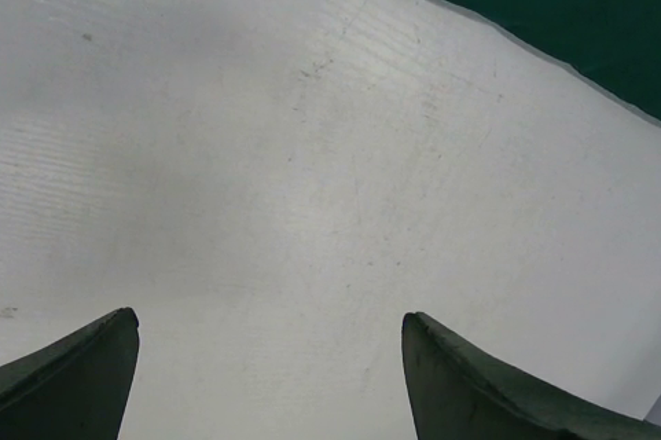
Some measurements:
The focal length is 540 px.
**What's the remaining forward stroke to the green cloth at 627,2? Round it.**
~0.21 m.

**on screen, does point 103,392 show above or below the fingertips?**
Below.

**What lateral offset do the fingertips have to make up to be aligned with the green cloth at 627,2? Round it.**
Right 0.18 m.

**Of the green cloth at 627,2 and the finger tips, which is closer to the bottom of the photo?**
The finger tips.

